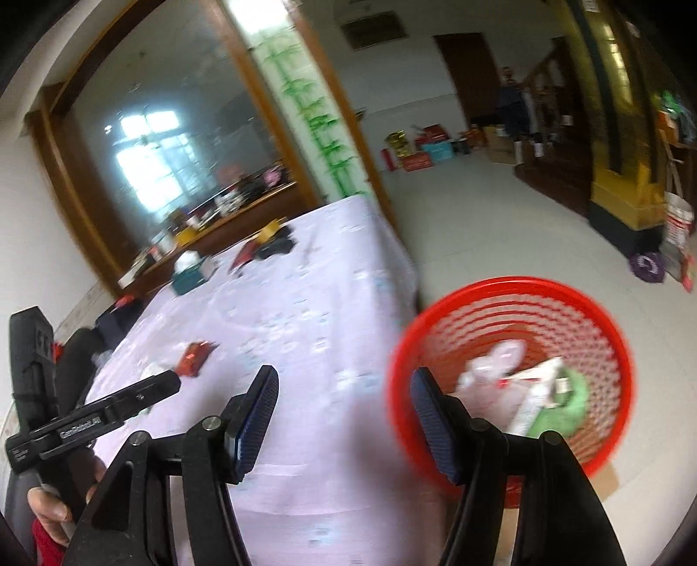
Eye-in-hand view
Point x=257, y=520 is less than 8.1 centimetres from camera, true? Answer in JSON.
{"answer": false}

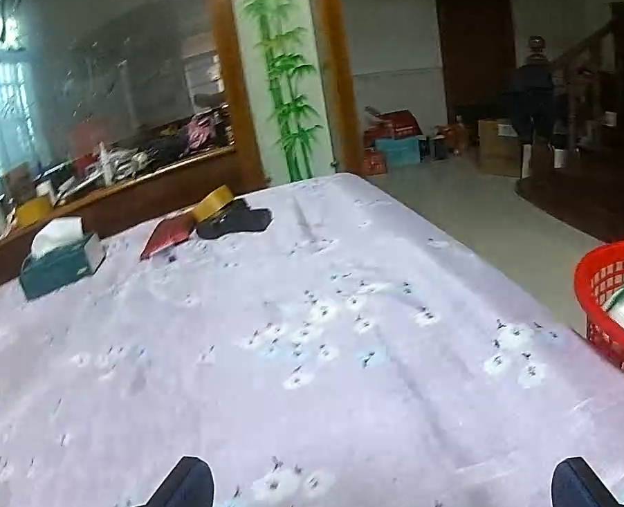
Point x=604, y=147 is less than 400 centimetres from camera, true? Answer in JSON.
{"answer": true}

